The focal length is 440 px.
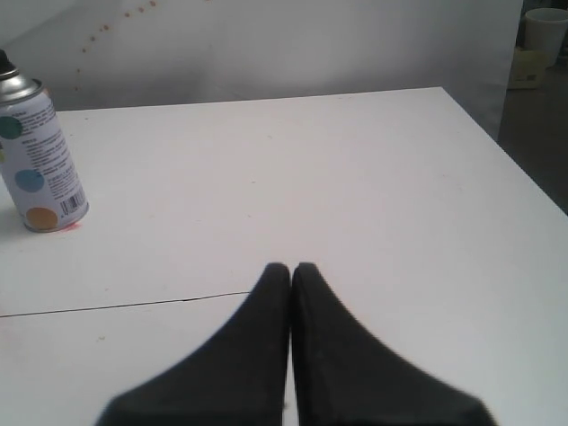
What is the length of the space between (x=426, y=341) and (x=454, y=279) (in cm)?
7.0

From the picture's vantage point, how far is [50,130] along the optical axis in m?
0.388

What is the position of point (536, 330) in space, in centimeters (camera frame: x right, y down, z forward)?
(18.2, 8.4, 32.6)

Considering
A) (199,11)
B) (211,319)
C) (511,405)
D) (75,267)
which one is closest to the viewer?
(511,405)

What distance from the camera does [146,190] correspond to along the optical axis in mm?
488

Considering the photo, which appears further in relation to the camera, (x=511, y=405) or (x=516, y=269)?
(x=516, y=269)

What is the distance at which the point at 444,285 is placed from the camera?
1.190ft

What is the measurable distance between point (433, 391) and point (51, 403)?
30.0 cm

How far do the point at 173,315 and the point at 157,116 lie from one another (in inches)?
15.02

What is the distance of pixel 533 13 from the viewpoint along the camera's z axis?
2.753 meters

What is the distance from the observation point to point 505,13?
0.666 metres

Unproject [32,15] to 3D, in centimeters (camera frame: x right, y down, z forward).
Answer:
(-37.0, -29.1, 64.7)

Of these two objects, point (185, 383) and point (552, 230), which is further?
point (552, 230)

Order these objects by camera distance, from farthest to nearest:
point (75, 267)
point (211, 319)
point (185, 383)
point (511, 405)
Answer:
1. point (75, 267)
2. point (211, 319)
3. point (511, 405)
4. point (185, 383)

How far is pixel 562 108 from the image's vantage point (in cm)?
240.9

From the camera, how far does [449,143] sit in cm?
55.0

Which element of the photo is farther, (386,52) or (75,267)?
(386,52)

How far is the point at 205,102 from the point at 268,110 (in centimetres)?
14.1

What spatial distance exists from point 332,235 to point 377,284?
0.070 meters

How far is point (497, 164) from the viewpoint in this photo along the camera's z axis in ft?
1.661

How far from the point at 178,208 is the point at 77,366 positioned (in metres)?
0.187

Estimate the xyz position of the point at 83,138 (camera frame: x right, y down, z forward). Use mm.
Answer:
(-268, -99, 591)

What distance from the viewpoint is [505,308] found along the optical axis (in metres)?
0.342
